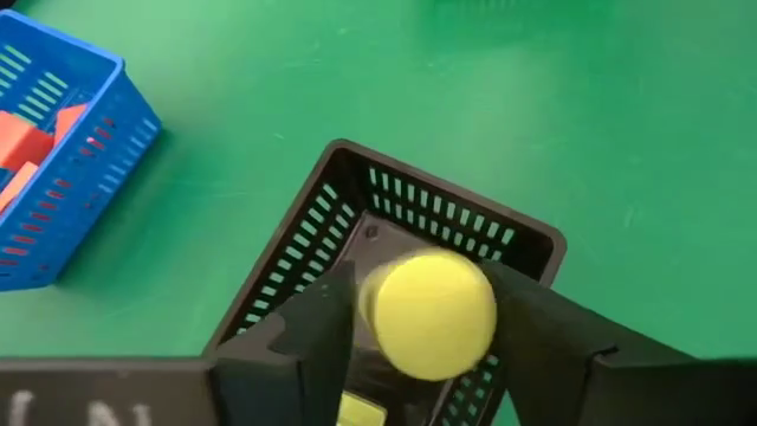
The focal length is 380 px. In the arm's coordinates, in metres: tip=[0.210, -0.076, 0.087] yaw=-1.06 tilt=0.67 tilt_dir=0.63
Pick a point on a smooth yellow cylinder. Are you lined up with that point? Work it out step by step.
Smooth yellow cylinder: at (428, 311)
Where the gripper would land if lowered straight down: (417, 283)
Error right in the picture ≈ 0.003 m
Error up in the picture ≈ -0.010 m
Picture right, in the arm's axes = (cos(yaw), sin(yaw)) = (cos(-1.06), sin(-1.06)) = (0.489, -0.872)
Picture up, in the arm's axes = (-sin(yaw), cos(yaw)) = (0.872, 0.489)
Move = error right × picture right + error up × picture up = 0.003 × (0.489, -0.872) + (-0.010) × (0.872, 0.489) = (-0.007, -0.008) m
Goal = tip + move = (0.210, -0.076) + (-0.007, -0.008) = (0.203, -0.084) m
Length of the move = √((-0.007)² + (-0.008)²) = 0.011 m
Lined up (within 0.02 m)? 0.011 < 0.02, so yes
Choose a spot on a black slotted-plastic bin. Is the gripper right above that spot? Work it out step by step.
Black slotted-plastic bin: at (473, 237)
Where the gripper would land if lowered straight down: (417, 283)
Error right in the picture ≈ 0.027 m
Error up in the picture ≈ 0.031 m
Picture right, in the arm's axes = (cos(yaw), sin(yaw)) = (cos(-1.06), sin(-1.06)) = (0.489, -0.872)
Picture up, in the arm's axes = (-sin(yaw), cos(yaw)) = (0.872, 0.489)
Move = error right × picture right + error up × picture up = 0.027 × (0.489, -0.872) + 0.031 × (0.872, 0.489) = (0.040, -0.008) m
Goal = tip + move = (0.210, -0.076) + (0.040, -0.008) = (0.250, -0.084) m
Length of the move = √(0.040² + (-0.008)²) = 0.041 m
Lined up (within 0.02 m)? 0.041 ≥ 0.02, so no
